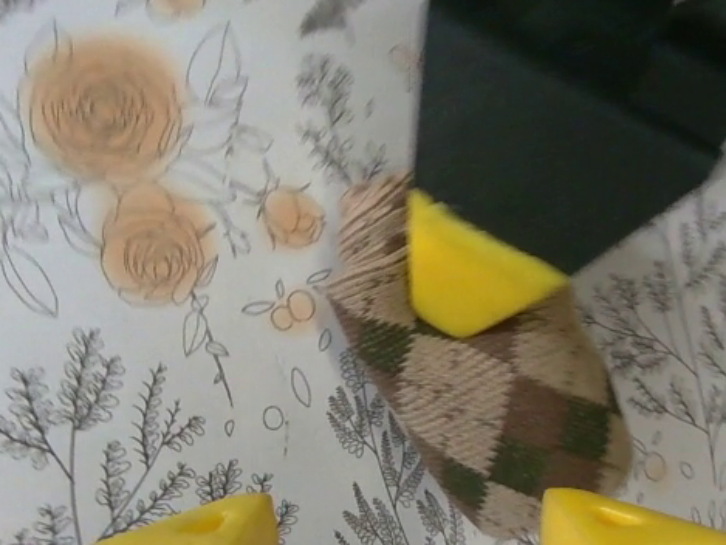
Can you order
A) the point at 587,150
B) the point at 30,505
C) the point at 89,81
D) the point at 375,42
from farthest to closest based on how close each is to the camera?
the point at 375,42 > the point at 89,81 > the point at 30,505 > the point at 587,150

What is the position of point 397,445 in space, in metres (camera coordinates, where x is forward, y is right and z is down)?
(0.175, 0.010, 0.051)

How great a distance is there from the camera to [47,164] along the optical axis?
16.5 cm

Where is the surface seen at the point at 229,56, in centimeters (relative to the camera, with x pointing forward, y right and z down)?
(18.3, -3.9, -6.4)

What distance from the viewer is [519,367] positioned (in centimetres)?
13.3

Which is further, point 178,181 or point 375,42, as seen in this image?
point 375,42

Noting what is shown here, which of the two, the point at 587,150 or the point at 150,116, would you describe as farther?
the point at 150,116

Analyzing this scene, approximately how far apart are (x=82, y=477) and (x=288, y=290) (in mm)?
71

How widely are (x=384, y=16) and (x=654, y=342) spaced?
144 mm

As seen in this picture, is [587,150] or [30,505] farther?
[30,505]

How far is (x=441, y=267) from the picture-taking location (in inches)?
5.00

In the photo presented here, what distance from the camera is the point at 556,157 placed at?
105mm

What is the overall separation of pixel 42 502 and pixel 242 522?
9.8 cm

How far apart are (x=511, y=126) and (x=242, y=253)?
0.093 meters

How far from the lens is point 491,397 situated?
134 mm

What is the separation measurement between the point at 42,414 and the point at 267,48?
119mm

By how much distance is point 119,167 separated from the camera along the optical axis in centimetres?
17.0

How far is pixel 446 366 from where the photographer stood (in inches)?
5.45

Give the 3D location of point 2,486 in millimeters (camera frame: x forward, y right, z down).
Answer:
(149, -87, 52)

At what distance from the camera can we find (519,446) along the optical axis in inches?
5.24

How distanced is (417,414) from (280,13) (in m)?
0.129

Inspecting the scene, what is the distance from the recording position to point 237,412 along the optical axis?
0.166 meters

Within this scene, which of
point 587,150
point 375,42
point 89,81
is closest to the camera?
point 587,150
